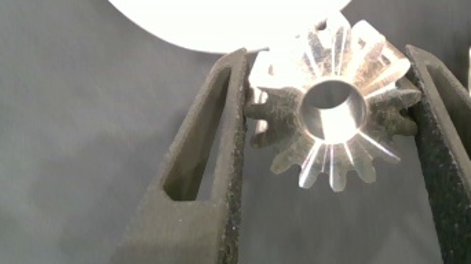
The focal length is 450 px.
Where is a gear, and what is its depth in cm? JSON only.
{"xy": [356, 118], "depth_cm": 10.7}
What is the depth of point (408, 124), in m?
0.106
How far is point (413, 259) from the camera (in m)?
0.211
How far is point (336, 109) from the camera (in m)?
0.110
